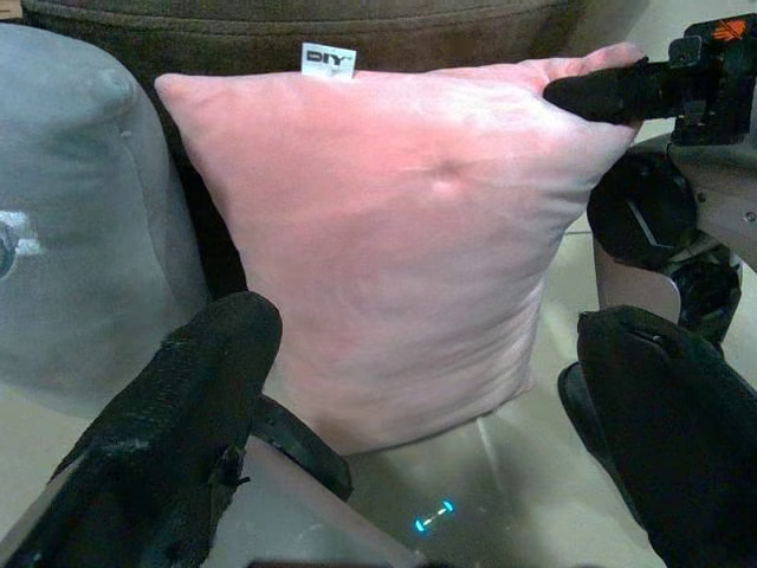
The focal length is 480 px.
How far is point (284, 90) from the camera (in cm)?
27.0
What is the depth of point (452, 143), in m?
0.28
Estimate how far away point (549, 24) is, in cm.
34.8
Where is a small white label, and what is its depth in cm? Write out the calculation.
Position in the image: (327, 59)
Edge pixels: (301, 58), (354, 65)
Span in pixels = √((354 - 301)² + (65 - 58)²) = 53 px
Physical span ≈ 3.1 cm
Distance from the camera = focal length · physical span / span in pixels = 480 · 3.1 / 53 = 28.1 cm
